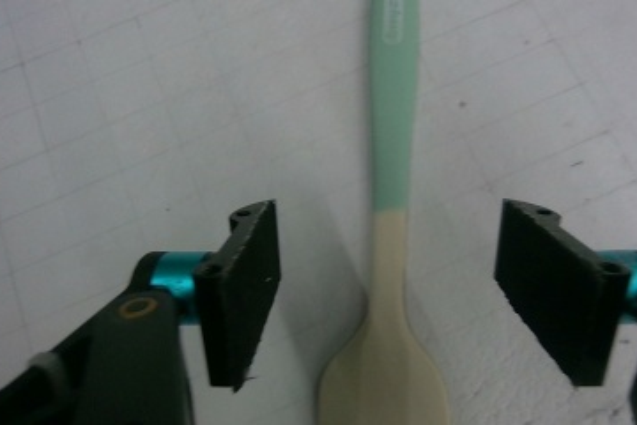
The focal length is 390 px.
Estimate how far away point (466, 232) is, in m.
0.130
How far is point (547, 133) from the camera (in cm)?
13.5
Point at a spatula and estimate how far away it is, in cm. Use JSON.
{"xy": [381, 385], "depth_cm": 12.1}
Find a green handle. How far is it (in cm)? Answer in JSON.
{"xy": [393, 39], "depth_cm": 14.3}
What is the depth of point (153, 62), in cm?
14.8
